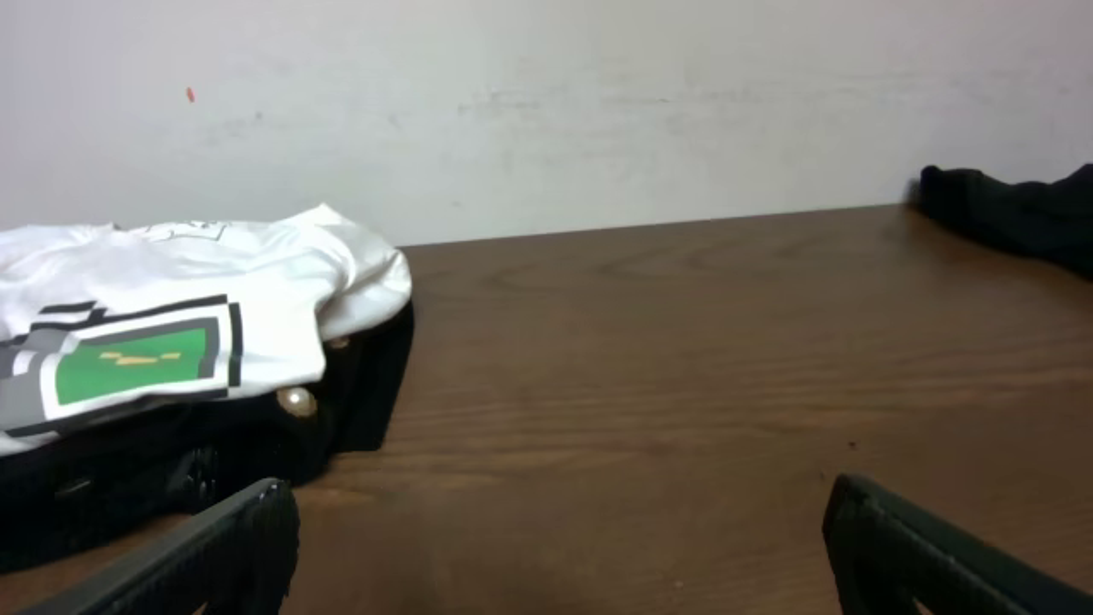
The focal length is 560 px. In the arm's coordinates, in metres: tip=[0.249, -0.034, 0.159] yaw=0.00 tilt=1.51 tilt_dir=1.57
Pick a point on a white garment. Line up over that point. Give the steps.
White garment: pixel (180, 310)
Spot straight below the gripper: below the picture
Error right in the picture ≈ -0.215 m
Error up in the picture ≈ 0.209 m
Picture right, in the arm's axes = (cos(yaw), sin(yaw)) = (cos(0.00), sin(0.00)) = (1.000, 0.000)
Picture up, in the arm's axes = (-sin(yaw), cos(yaw)) = (0.000, 1.000)
Move = error right * picture right + error up * picture up = -0.215 * (1.000, 0.000) + 0.209 * (0.000, 1.000) = (-0.215, 0.209) m
Target = tip + move = (0.249, -0.034) + (-0.215, 0.209) = (0.034, 0.175) m
Length of the move = sqrt((-0.215)^2 + 0.209^2) = 0.300 m
Already lined up (within 0.02 m)? 0.300 >= 0.02, so no
